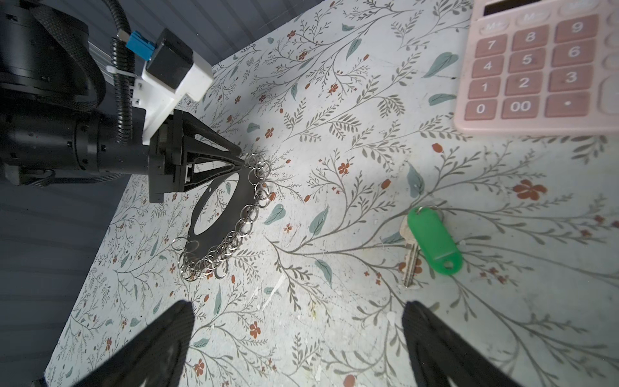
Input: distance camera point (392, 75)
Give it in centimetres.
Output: It's roughly 23.9cm from the lens.
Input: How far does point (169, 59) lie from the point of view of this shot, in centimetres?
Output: Looks like 17.4cm.
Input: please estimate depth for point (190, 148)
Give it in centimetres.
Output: It's about 23.4cm away.
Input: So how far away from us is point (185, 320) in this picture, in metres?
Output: 0.085m, roughly.
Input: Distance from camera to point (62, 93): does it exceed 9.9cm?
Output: yes
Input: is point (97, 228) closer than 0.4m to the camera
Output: no
